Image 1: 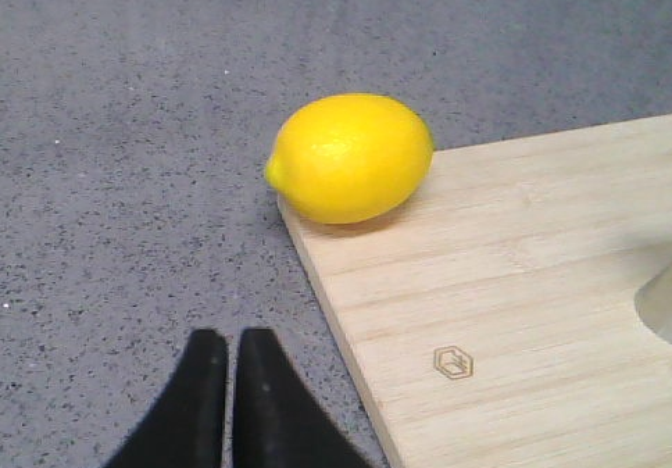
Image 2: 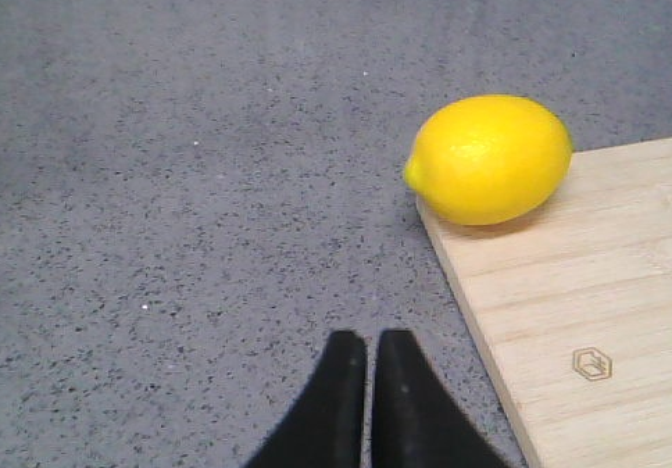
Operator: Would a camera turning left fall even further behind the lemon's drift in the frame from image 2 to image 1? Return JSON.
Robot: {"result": "no"}
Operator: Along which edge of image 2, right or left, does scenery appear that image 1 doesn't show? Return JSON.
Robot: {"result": "left"}
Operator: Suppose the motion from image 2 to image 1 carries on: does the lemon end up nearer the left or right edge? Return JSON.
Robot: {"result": "left"}
